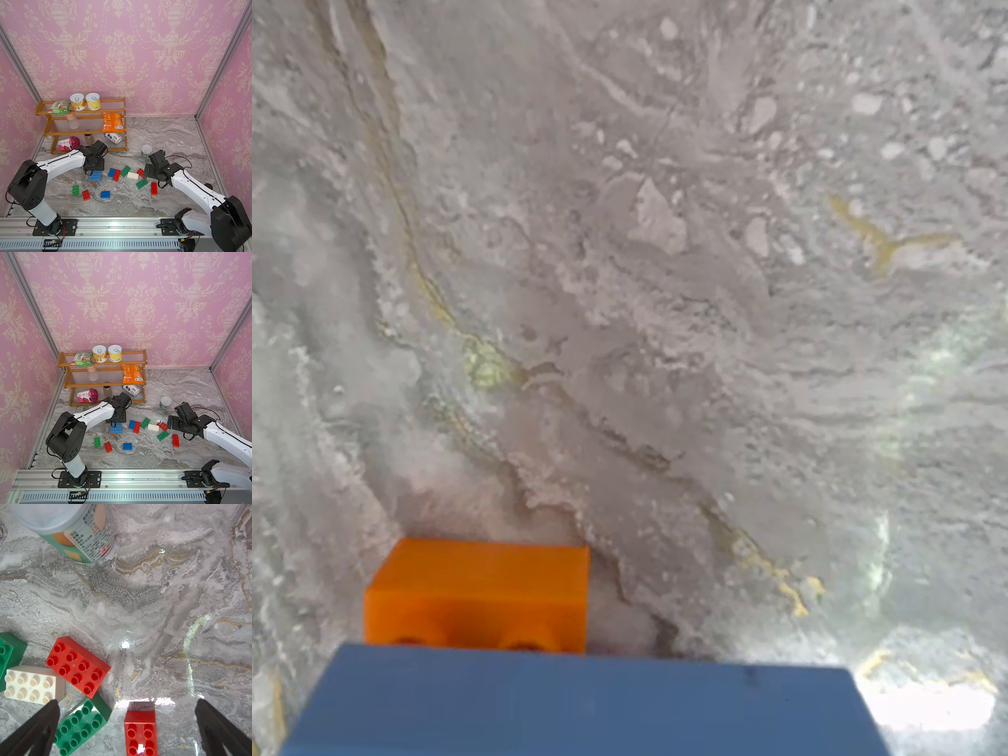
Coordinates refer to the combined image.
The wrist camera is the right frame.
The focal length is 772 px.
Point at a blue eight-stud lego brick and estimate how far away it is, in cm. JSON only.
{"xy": [580, 739], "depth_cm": 7.9}
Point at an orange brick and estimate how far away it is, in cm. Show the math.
Location: (478, 590)
Edges: (366, 589), (589, 600)
Apparent span = √((589 − 366)² + (600 − 589)²) = 223 px
True span ≈ 3.1 cm
Distance = focal length × true span / apparent span = 772 × 3.1 / 223 = 10.7 cm
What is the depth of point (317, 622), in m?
0.130
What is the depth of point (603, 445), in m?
0.124
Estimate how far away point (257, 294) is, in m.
0.122
